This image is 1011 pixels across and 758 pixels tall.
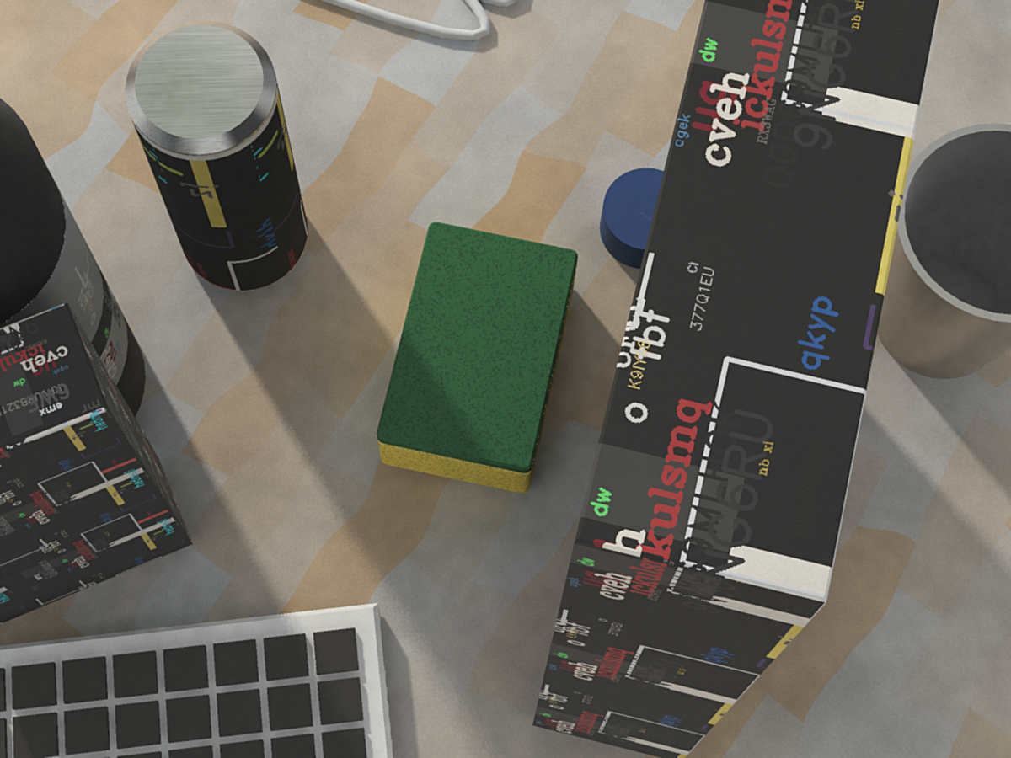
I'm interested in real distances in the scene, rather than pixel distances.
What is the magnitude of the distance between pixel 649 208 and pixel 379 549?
0.588ft

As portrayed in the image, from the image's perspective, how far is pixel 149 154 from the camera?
628 millimetres

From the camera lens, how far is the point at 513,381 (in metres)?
0.682

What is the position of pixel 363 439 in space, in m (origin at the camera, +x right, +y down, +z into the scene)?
(-0.058, 0.024, 0.711)

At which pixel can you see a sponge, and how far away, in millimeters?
[477,357], 685 millimeters

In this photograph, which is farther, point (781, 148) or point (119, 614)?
point (119, 614)

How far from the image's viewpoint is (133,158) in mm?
751

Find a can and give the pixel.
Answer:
(220,152)

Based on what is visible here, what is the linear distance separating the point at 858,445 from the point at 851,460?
316mm

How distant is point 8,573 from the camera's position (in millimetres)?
632

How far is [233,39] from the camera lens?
2.030 feet

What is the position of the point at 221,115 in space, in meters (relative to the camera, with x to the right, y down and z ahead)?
(-0.099, -0.092, 0.609)

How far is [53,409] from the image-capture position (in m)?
0.532

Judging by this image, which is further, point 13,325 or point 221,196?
point 221,196

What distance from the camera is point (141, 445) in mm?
624

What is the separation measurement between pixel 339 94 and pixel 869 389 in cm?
26.0

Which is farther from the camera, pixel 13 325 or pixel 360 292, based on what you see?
pixel 360 292

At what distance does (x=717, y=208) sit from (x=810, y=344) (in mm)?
41

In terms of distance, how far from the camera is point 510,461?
0.672 metres
